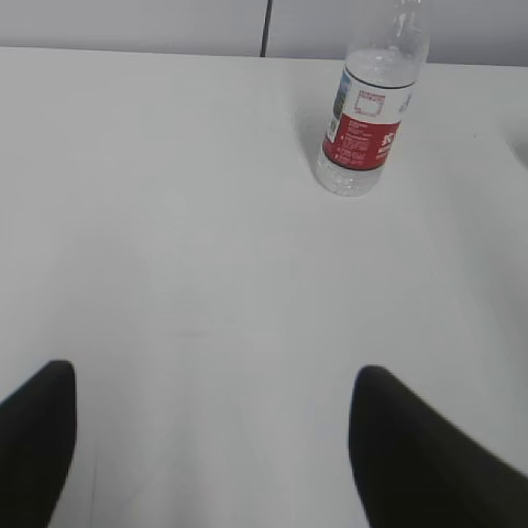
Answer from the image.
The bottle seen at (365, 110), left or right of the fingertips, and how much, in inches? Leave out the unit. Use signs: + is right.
+4.9
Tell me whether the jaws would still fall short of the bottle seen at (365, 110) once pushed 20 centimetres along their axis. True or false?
True.
